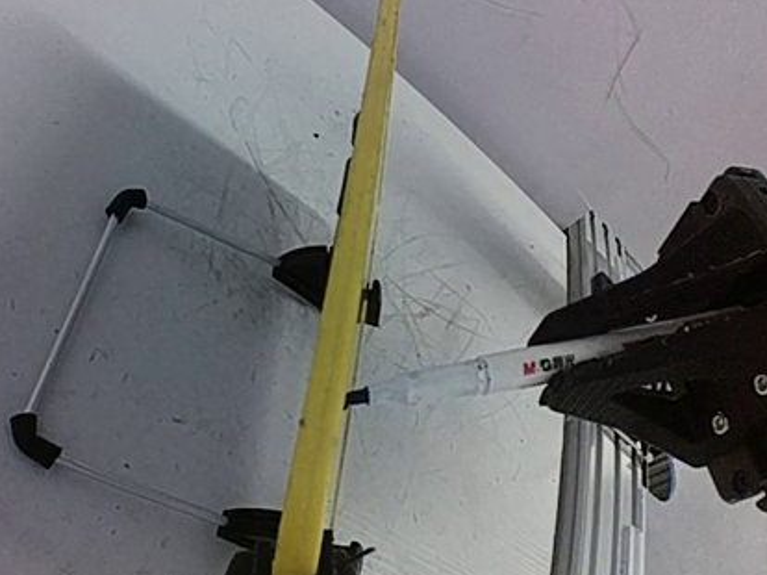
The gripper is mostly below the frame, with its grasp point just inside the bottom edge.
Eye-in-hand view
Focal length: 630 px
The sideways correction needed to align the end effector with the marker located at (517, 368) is 54mm to the right.
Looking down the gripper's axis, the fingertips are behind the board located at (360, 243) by 39mm.
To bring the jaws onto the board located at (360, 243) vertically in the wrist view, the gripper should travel 40mm up.
